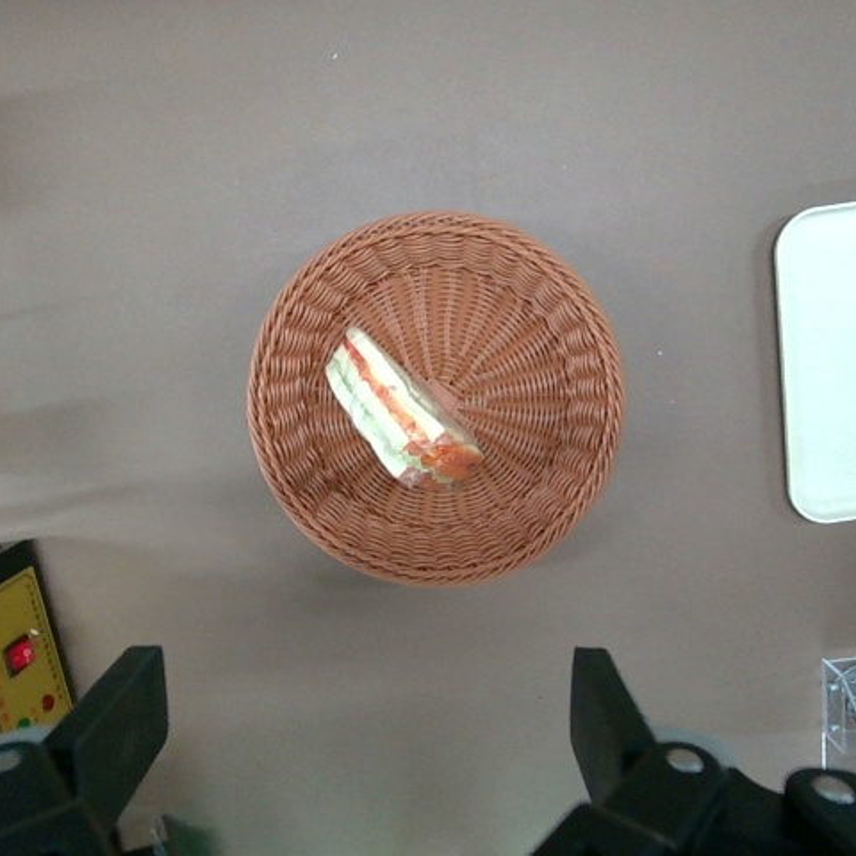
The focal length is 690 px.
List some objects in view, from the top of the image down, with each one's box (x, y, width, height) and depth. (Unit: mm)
1. round wicker basket: [248, 212, 376, 373]; 564 mm
2. wrapped sandwich: [326, 328, 157, 161]; 470 mm

